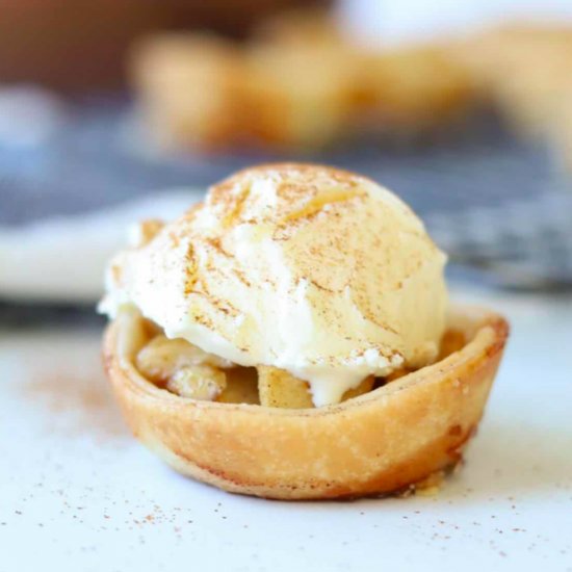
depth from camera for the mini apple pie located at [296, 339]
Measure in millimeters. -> 285 millimeters.
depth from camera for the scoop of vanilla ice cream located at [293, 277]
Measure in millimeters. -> 290 millimeters.
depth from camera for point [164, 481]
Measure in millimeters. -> 296 millimeters.
